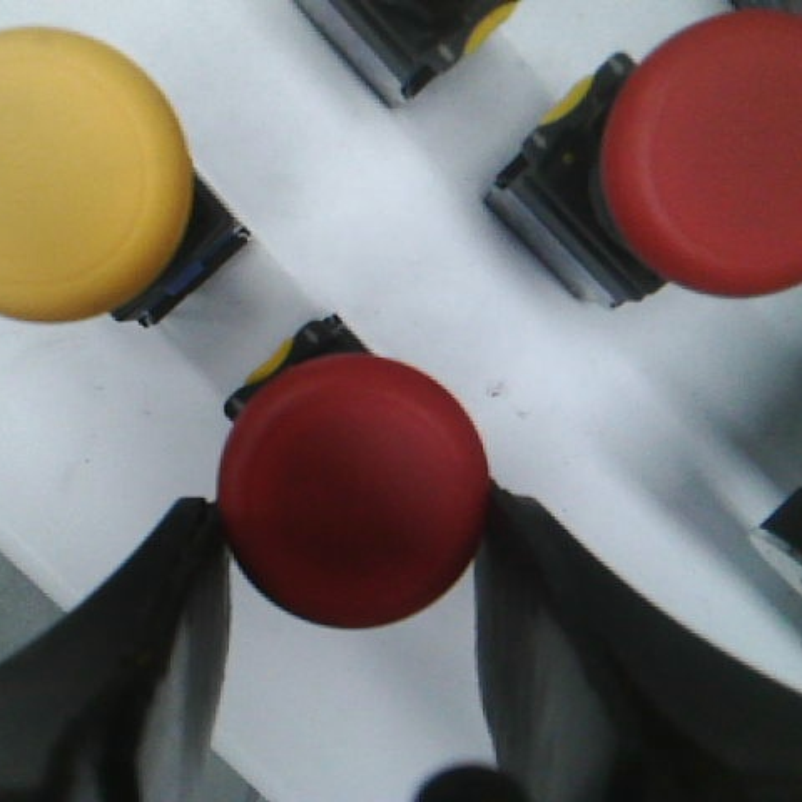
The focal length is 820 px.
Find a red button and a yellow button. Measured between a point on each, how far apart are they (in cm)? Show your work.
Red button: pixel (353, 483), depth ≈ 11.4 cm
Yellow button: pixel (44, 176), depth ≈ 10.6 cm
Offset in the image plane ≈ 5.7 cm
Depth offset = 11.4 − 10.6 = 0.8 cm
Total distance = √(offset in the image plane² + depth offset²) = √(5.7² + 0.8²) = 5.8 cm
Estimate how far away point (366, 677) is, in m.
0.191
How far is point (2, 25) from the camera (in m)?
0.177
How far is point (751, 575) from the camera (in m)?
0.193
